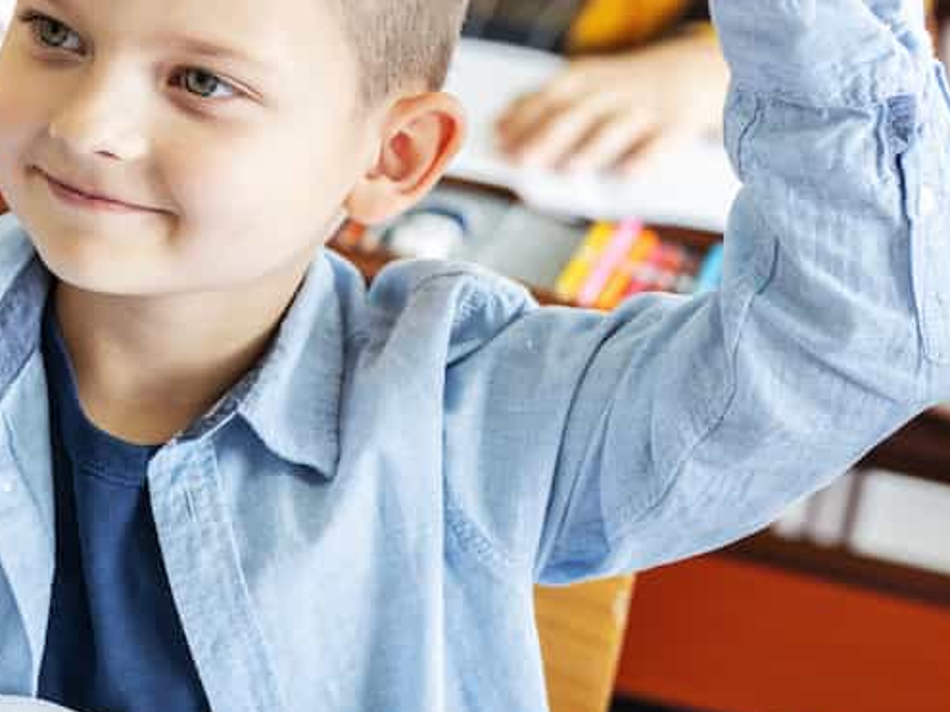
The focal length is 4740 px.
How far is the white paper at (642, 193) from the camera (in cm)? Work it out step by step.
Endpoints: (446, 84), (736, 193)
True span: about 13.5 cm
Span in the image = sqrt((736 - 446)^2 + (193 - 84)^2) = 310 px
Depth = focal length * true span / span in the image = 4740 * 13.5 / 310 = 206.4 cm
